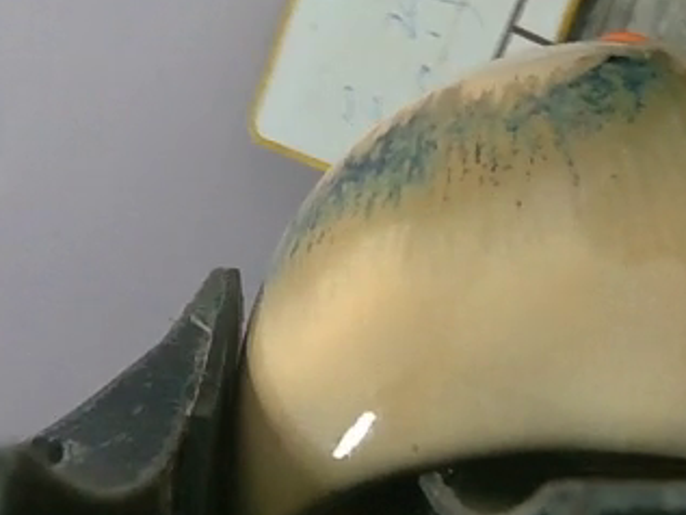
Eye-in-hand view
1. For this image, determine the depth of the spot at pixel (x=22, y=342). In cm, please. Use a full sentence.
Measured from the camera, the spot at pixel (x=22, y=342) is 68.3 cm away.
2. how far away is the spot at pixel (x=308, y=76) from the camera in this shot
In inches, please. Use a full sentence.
The distance from the camera to the spot at pixel (x=308, y=76) is 24.6 in.
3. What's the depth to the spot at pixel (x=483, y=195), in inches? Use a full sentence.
In camera coordinates, the spot at pixel (x=483, y=195) has a depth of 3.6 in.
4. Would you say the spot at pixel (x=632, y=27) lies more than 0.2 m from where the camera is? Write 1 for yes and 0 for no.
1
